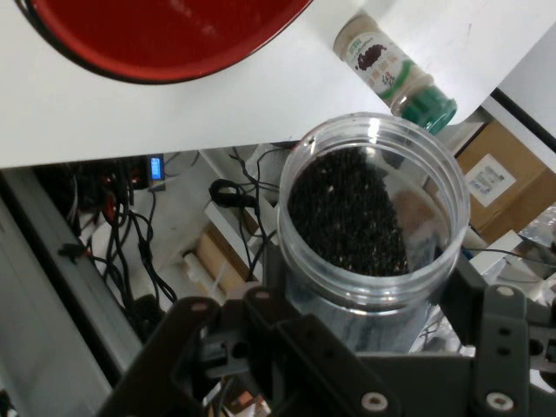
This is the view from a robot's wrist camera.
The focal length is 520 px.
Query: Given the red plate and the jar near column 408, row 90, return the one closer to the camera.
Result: the red plate
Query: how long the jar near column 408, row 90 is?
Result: around 10.6 cm
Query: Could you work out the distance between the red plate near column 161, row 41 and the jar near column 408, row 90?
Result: around 20.9 cm
